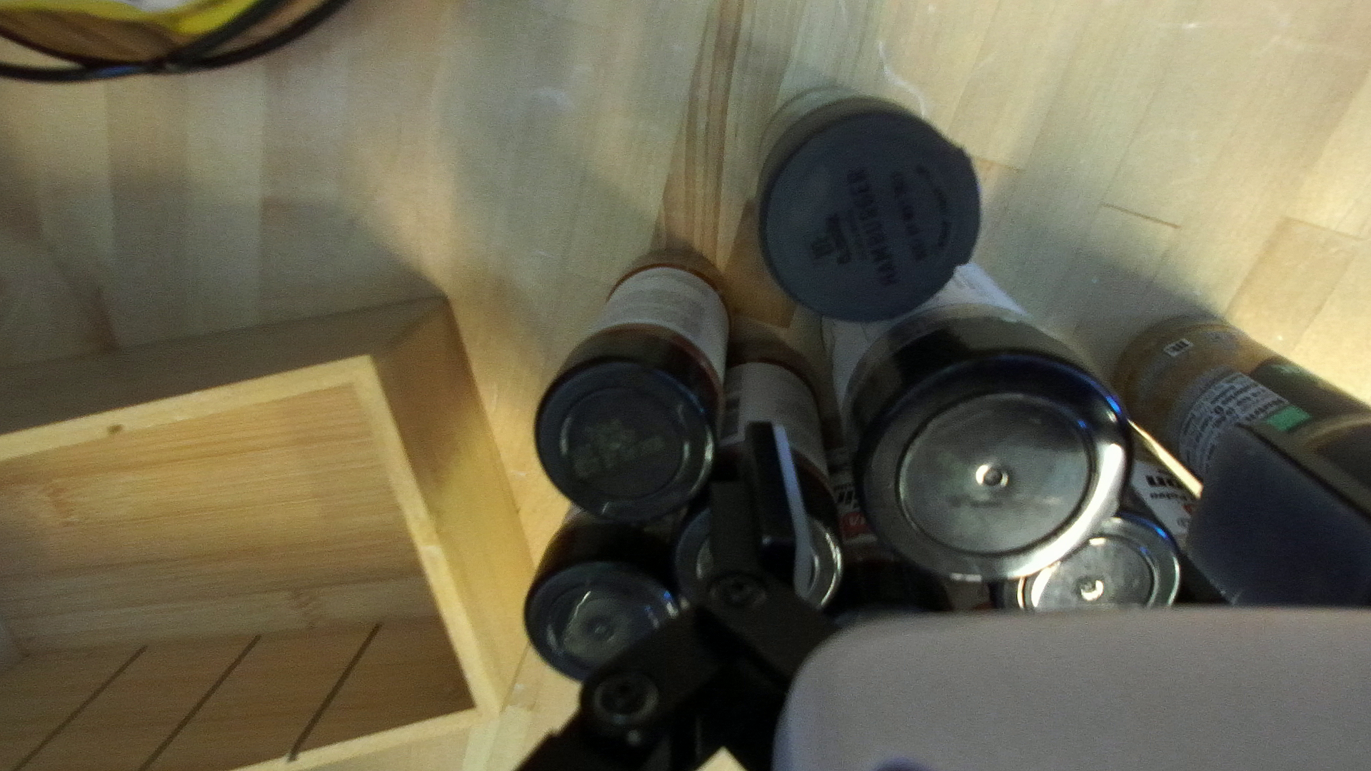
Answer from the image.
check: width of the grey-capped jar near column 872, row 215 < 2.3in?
yep
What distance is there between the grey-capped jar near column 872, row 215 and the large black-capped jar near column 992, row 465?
A straight line from the grey-capped jar near column 872, row 215 to the large black-capped jar near column 992, row 465 would be 2.2in long.
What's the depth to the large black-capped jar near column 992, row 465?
The large black-capped jar near column 992, row 465 appears at a camera distance of 5.8in.
